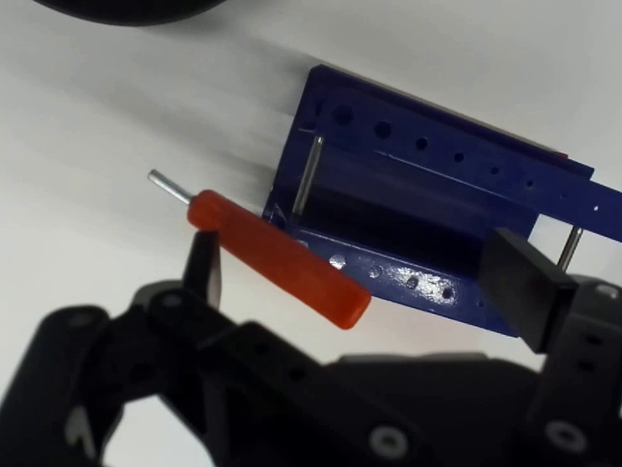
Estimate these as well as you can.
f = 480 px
depth of the spot at <492, 191> ... 291 mm
the rack at <420, 194> depth value ... 333 mm
the spot at <116, 96> or the handle at <278, 259> farther away ... the spot at <116, 96>
